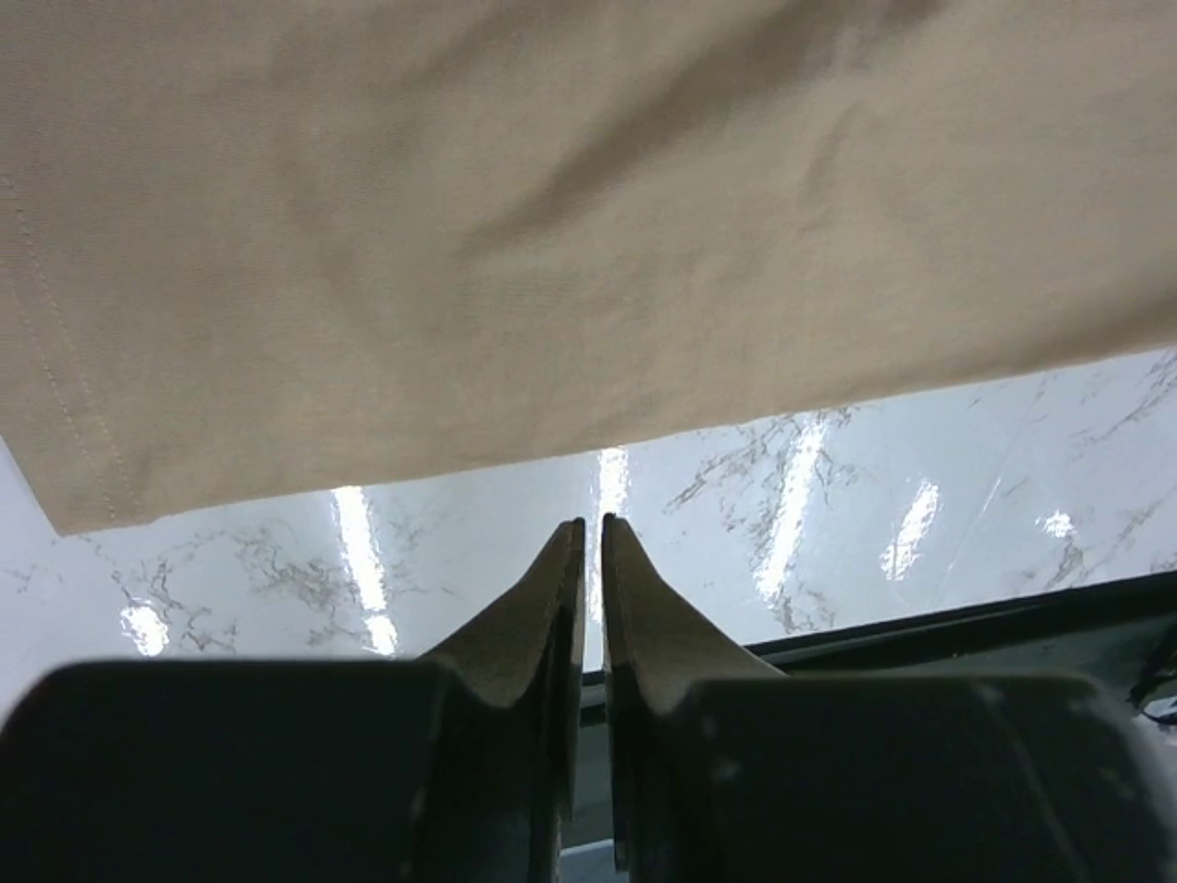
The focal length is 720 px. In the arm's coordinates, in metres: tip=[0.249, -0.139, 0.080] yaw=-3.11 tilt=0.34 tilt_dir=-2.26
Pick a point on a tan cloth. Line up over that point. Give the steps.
Tan cloth: pixel (328, 243)
Where the gripper would land: (535, 367)
Gap right in the image ~ -0.048 m
Gap up in the image ~ 0.042 m
Image right, in the arm's axes = (cos(yaw), sin(yaw)) = (cos(-3.11), sin(-3.11)) = (-1.000, -0.032)
Image up, in the arm's axes = (-sin(yaw), cos(yaw)) = (0.032, -1.000)
Move = gap right * image right + gap up * image up = -0.048 * (-1.000, -0.032) + 0.042 * (0.032, -1.000) = (0.049, -0.040) m
Goal = tip + move = (0.249, -0.139) + (0.049, -0.040) = (0.298, -0.179) m
Length of the move = sqrt(0.049**2 + (-0.040)**2) = 0.063 m
Already lined up (within 0.02 m)? 0.063 >= 0.02, so no
